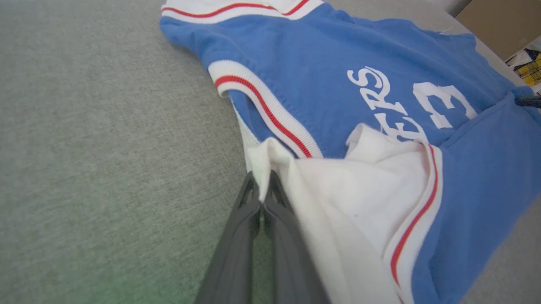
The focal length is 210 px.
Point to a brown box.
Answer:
(503, 21)

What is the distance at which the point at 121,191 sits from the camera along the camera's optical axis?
0.10 metres

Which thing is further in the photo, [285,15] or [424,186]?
[285,15]

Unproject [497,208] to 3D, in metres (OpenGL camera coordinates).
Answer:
(0.161, -0.044, -0.138)

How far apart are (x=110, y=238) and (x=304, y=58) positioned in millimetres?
168

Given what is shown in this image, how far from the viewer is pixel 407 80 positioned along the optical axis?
0.20 m

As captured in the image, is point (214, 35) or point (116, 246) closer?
point (116, 246)

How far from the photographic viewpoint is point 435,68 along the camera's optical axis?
0.22 metres

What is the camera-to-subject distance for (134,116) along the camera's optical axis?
0.383 feet

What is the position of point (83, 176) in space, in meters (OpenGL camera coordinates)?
(-0.086, -0.014, -0.095)

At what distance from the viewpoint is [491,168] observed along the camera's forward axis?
6.12 inches

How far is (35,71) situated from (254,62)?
0.14m

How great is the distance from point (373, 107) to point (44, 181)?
0.672ft

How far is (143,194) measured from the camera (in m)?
0.10

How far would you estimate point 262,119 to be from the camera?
0.405 ft

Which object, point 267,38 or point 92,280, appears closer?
point 92,280

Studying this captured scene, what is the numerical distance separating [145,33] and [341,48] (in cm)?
16.7

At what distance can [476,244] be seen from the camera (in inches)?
4.79
